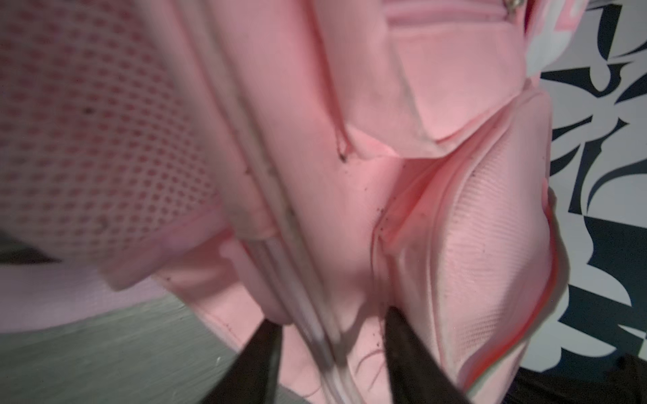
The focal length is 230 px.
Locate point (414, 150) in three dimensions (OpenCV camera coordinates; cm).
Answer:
(2.5, -1.2, 6.7)

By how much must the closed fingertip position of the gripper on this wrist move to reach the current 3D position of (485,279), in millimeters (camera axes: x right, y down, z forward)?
(73, -13, 12)

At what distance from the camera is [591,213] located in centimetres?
53.7

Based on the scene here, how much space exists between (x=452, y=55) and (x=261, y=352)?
0.101 metres

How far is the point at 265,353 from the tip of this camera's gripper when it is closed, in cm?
3.0

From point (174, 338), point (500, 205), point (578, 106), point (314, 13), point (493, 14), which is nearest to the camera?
point (314, 13)

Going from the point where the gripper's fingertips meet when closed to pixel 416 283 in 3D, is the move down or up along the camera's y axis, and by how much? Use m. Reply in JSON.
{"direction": "up", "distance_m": 0.019}

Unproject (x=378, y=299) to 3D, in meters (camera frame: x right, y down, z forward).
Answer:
(0.019, 0.040, 0.091)

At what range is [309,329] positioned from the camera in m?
0.079

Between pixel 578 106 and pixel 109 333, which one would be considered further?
pixel 578 106

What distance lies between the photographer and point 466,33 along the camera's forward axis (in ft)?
0.224

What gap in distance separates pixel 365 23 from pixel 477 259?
0.098 meters

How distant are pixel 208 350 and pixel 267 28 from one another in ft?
0.547

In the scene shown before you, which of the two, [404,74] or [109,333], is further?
[109,333]

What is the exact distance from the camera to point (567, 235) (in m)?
0.567

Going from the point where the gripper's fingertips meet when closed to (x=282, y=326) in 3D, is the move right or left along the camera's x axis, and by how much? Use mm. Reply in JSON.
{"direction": "left", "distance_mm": 18}

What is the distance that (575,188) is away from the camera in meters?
0.556

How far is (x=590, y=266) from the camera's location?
0.539 metres

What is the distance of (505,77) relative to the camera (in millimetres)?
86

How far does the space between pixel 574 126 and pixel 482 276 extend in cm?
72.3

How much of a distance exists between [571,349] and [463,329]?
0.772m

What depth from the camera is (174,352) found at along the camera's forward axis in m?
0.126

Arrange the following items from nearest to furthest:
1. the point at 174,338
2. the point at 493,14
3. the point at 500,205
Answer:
1. the point at 493,14
2. the point at 500,205
3. the point at 174,338

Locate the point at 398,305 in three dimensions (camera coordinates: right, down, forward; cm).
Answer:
(2.6, 4.1, 8.8)

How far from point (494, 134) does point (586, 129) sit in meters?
0.719

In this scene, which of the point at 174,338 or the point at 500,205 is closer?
the point at 500,205

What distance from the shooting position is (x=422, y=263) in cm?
8.3
